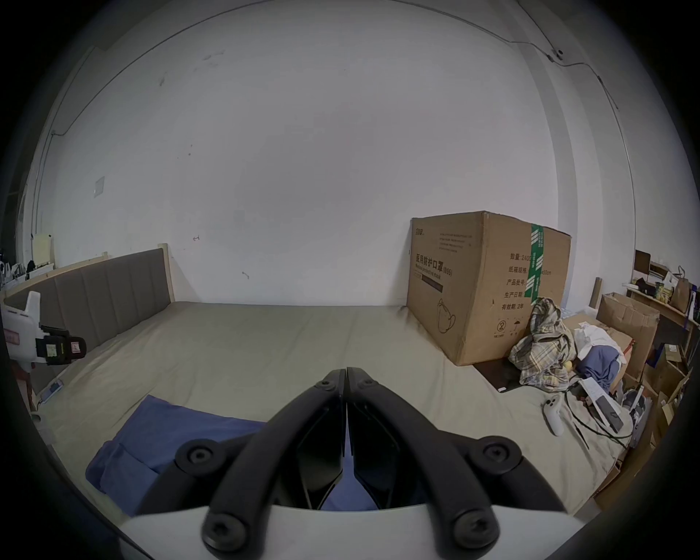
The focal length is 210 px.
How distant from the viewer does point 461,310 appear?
1.992ft

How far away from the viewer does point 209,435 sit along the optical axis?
0.292 metres

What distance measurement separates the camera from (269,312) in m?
1.000

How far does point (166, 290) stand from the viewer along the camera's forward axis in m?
0.984

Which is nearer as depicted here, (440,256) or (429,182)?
(440,256)

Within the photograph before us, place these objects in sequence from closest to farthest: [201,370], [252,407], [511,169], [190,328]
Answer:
[252,407], [201,370], [190,328], [511,169]

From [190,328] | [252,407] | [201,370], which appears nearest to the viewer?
[252,407]

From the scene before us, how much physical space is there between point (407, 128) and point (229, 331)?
1.359 m

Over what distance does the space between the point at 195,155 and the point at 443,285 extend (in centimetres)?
152.2

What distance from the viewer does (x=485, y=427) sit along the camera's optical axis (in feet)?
1.096

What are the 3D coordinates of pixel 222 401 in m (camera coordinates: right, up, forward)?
(-0.321, -0.305, 0.400)

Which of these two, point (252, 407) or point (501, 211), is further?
point (501, 211)

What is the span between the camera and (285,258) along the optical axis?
42.20 inches

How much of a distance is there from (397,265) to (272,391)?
0.880 m

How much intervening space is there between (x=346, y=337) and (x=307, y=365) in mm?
224

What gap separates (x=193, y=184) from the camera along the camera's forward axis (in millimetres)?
923

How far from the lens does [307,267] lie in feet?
3.577

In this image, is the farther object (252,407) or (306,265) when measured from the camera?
(306,265)

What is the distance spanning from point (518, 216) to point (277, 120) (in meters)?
1.628

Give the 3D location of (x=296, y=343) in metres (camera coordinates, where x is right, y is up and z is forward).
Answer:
(-0.194, -0.230, 0.720)

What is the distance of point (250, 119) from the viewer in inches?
33.86

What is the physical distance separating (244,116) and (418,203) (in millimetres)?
1139

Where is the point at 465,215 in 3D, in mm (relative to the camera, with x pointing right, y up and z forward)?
(368, 208, 574)
